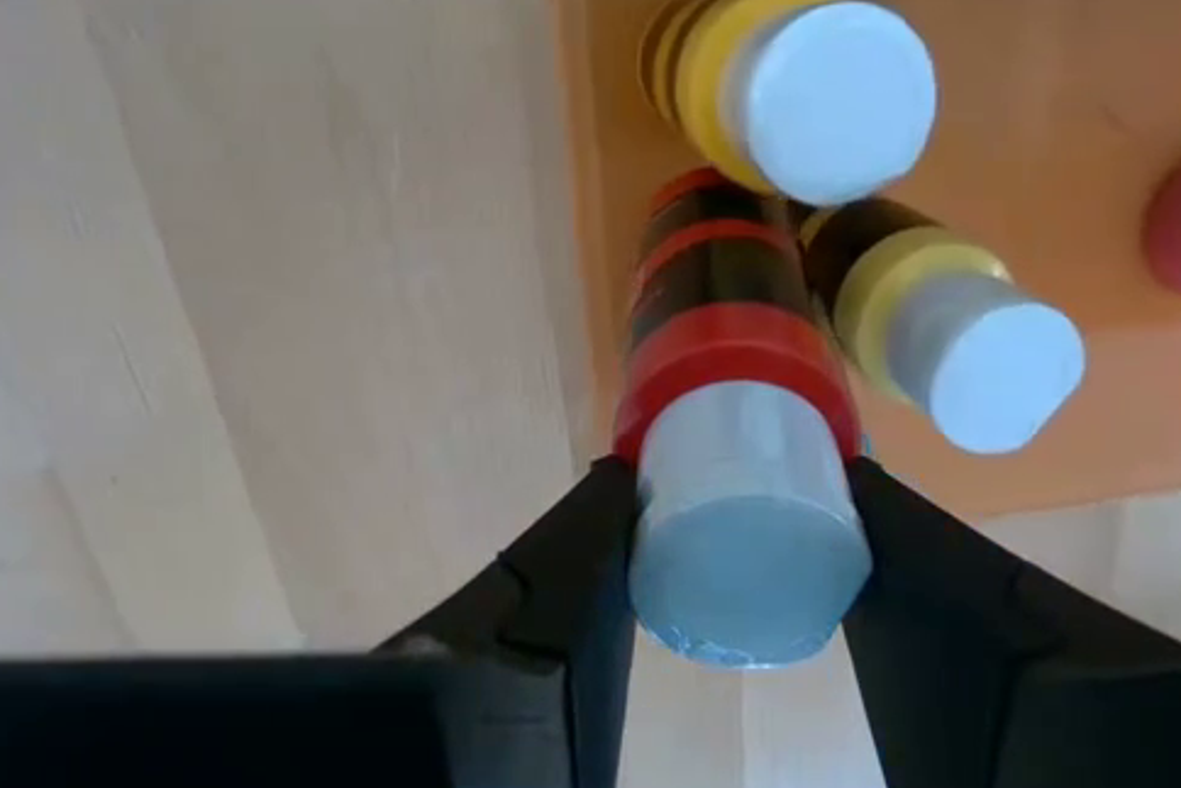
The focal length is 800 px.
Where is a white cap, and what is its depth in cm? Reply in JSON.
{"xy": [750, 569], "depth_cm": 8.7}
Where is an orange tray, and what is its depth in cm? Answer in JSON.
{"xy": [1128, 40], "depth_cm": 21.1}
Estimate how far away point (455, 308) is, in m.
0.214
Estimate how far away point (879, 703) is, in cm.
8.6
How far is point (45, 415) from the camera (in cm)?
20.9
